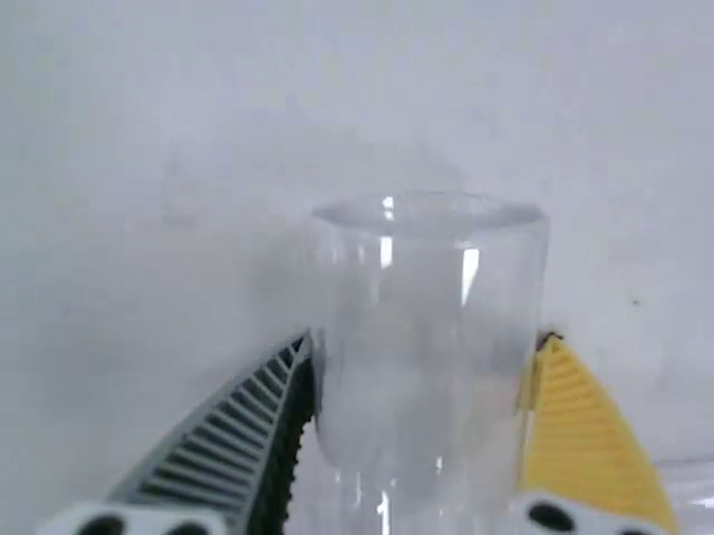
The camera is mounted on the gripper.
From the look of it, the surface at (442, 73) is 0.134 m from the camera.
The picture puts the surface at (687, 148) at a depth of 0.137 m.
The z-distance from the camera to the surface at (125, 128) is 0.138 m.
